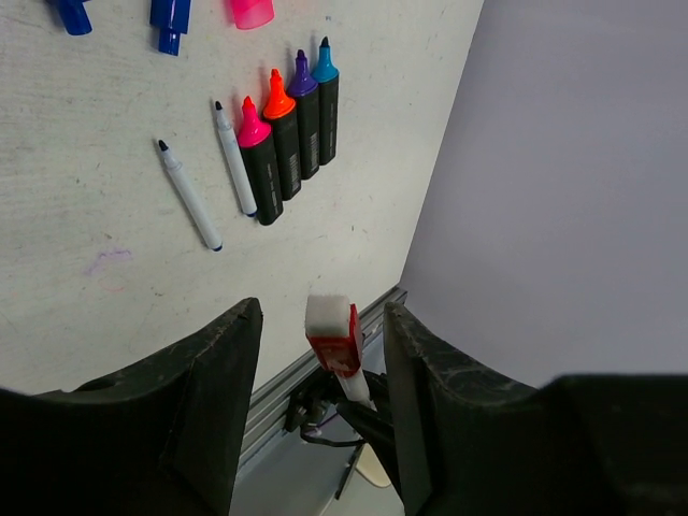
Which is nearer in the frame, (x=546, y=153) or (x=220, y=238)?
(x=220, y=238)

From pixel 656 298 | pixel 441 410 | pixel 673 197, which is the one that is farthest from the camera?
pixel 656 298

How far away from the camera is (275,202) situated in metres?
0.312

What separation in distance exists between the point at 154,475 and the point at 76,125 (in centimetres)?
16.8

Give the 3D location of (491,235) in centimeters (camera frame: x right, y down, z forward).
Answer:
(27.1, -4.5, 73.3)

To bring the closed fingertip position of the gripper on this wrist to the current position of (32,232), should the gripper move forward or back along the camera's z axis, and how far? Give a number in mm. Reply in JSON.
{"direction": "forward", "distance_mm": 31}

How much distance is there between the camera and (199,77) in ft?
0.741

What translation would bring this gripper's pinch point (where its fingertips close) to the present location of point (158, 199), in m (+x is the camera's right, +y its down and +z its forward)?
(-0.093, -0.051, 0.083)

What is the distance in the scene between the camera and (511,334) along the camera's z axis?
759 mm

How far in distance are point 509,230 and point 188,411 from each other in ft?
2.355

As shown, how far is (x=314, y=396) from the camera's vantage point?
1.855 ft

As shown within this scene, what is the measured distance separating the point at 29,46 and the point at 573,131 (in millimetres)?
684

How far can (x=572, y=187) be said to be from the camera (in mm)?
653

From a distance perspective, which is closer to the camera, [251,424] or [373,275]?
[251,424]

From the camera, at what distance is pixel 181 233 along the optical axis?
0.257 m

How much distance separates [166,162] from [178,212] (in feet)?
0.115

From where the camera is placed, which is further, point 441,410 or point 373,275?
point 373,275

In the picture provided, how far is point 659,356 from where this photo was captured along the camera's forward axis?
65.3 cm

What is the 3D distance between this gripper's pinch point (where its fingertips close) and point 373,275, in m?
0.485

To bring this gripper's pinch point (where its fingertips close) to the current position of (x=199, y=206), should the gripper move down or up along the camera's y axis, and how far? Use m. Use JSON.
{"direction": "up", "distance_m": 0.050}

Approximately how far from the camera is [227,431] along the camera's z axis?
0.108 meters

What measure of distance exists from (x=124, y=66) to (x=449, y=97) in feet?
1.795

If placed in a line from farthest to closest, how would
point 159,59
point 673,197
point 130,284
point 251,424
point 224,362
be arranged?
point 673,197 → point 251,424 → point 130,284 → point 159,59 → point 224,362

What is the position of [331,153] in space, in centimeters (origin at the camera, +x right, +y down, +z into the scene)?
(-0.4, -9.2, 35.8)

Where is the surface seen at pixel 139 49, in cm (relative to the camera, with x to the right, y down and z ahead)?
(-9.0, -9.7, 19.1)

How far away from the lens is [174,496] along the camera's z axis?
7.7cm

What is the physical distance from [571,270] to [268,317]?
535 mm
